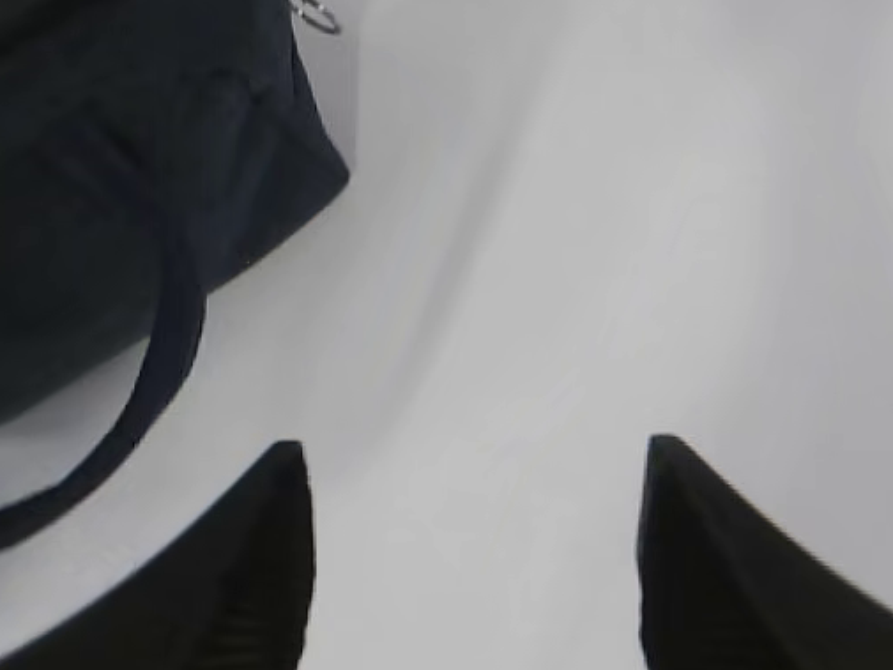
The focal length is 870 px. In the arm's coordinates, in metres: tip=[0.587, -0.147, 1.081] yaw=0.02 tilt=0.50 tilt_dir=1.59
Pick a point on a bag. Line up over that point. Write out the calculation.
Bag: at (119, 144)
Spot straight below the gripper: (460, 410)
Offset right in the image: about -0.107 m
Offset up in the image: about 0.091 m
Image right, in the arm's axes = (cos(yaw), sin(yaw)) = (cos(0.02), sin(0.02)) = (1.000, 0.020)
Image up, in the arm's axes = (-sin(yaw), cos(yaw)) = (-0.020, 1.000)
Move = offset right * image right + offset up * image up = -0.107 * (1.000, 0.020) + 0.091 * (-0.020, 1.000) = (-0.109, 0.089) m
New position = tip + move = (0.587, -0.147) + (-0.109, 0.089) = (0.478, -0.058) m
Distance to move = sqrt((-0.109)^2 + 0.089^2) = 0.141 m
Lined up to begin with (within 0.02 m)? 0.141 >= 0.02, so no
